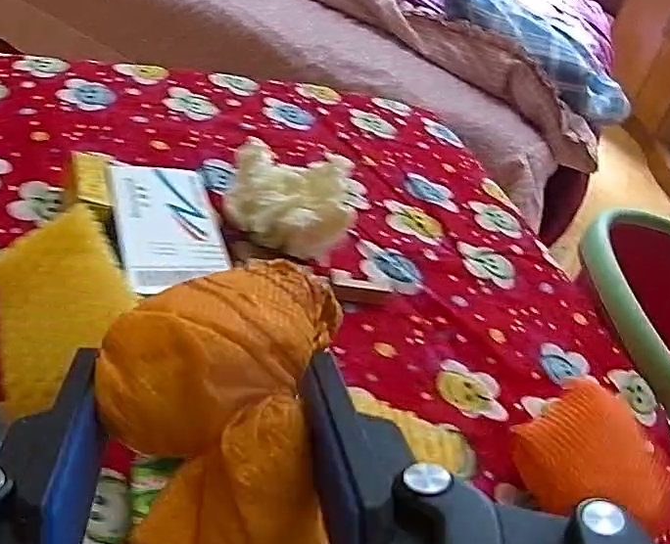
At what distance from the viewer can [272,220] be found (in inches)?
11.48

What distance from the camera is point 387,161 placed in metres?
0.430

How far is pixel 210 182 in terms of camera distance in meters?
0.339

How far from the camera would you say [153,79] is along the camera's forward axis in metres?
0.402

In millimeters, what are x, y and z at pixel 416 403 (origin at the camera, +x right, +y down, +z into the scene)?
(38, 60, 269)

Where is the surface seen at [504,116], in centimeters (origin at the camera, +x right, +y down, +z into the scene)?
(26.0, -22.2, 85.4)

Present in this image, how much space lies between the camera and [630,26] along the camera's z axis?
2576mm

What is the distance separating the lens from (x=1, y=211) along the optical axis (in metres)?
0.262

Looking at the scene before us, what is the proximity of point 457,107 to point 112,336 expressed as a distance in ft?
2.654

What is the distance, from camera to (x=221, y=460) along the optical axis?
0.321 ft

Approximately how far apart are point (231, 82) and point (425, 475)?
0.409 meters

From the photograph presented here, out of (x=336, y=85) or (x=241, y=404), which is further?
(x=336, y=85)

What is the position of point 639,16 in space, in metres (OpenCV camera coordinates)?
(1.570, -1.185, 2.521)

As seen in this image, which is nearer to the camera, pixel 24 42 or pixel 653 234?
pixel 653 234

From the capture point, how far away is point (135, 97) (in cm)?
38.0

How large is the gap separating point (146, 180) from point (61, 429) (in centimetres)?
22.5

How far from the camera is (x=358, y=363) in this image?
27.7 cm

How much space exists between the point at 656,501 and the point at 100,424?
24.2 centimetres

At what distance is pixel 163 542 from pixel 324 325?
55 mm

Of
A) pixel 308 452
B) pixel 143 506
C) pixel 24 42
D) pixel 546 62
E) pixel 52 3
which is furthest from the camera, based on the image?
pixel 24 42

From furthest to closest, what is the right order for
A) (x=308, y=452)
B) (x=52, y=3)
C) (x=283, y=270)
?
(x=52, y=3), (x=283, y=270), (x=308, y=452)

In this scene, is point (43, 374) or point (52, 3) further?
point (52, 3)

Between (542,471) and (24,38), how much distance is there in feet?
4.223
